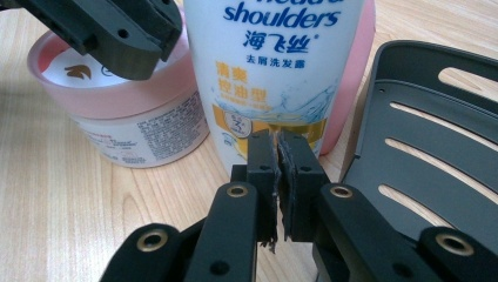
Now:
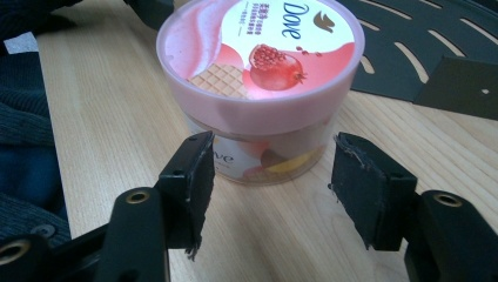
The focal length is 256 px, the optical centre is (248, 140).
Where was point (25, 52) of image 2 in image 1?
out of view
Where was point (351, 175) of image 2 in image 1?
on the gripper
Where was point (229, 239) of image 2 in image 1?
out of view
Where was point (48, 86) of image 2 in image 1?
out of view
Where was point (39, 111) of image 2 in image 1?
out of view
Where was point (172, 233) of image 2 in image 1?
on the gripper
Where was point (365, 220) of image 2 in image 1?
on the gripper
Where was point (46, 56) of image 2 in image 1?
out of view
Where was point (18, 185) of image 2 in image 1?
out of view
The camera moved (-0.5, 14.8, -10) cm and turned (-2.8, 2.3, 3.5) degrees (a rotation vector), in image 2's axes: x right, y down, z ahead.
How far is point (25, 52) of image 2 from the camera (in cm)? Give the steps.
In image 1: out of view, so can't triangulate
Depth by eye ≈ 26.8 cm
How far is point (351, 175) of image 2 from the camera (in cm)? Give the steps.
In image 1: it moves with the camera, so can't triangulate
Depth by eye ≈ 8.6 cm
